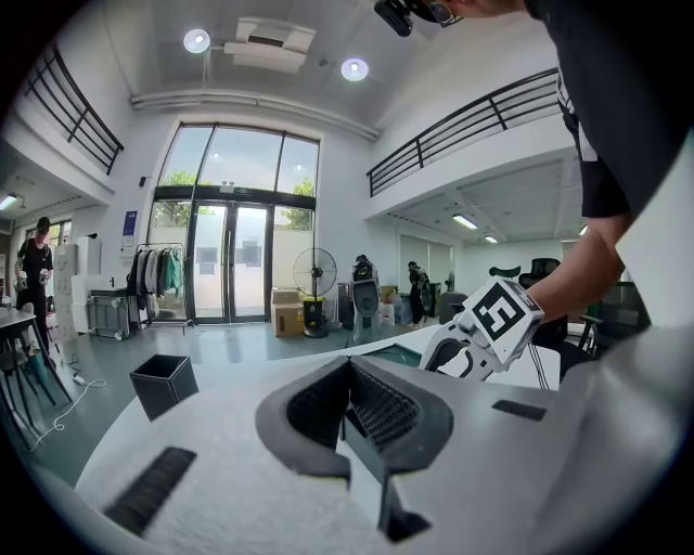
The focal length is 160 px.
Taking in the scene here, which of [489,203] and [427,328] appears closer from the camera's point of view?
[427,328]

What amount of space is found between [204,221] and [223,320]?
6.801 ft

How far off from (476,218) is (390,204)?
2.652 metres

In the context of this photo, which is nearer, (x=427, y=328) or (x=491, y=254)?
(x=427, y=328)

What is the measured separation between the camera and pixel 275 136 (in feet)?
10.486

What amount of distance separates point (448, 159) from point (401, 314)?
3458 mm

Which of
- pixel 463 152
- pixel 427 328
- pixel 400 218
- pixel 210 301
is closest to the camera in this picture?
pixel 427 328

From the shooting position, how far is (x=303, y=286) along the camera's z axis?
3.184 metres

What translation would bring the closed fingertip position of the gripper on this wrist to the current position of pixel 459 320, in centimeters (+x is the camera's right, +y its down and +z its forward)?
(14.9, 1.0, 9.0)

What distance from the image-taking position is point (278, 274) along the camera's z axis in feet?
11.104

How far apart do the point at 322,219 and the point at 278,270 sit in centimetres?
151.8

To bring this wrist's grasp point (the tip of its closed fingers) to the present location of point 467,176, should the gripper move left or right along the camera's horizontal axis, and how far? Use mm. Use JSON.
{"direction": "right", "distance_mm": 1726}

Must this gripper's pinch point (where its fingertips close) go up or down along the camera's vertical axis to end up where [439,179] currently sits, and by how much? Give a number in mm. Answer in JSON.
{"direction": "up", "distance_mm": 1620}

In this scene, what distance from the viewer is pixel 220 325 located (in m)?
2.764

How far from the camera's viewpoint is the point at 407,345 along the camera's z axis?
645mm

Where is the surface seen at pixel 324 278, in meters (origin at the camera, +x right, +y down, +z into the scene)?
(-0.426, 0.053, 3.043)

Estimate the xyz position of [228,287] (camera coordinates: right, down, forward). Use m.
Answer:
(-2.433, 0.258, 2.912)

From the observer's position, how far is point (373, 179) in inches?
159.03

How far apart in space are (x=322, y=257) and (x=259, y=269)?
141.7 cm

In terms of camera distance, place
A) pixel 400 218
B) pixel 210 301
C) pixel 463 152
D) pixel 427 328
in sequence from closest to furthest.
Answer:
1. pixel 427 328
2. pixel 463 152
3. pixel 210 301
4. pixel 400 218

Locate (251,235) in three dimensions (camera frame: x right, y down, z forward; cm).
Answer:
(-202.1, -82.9, 309.9)

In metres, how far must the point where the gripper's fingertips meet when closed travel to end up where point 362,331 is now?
2.689

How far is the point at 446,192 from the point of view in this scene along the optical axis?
8.248 ft

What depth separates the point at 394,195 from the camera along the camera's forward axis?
10.489 ft

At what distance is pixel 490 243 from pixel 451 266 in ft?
5.960

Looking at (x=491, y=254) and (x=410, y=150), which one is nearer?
(x=410, y=150)

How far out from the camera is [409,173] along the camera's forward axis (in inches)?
118.76
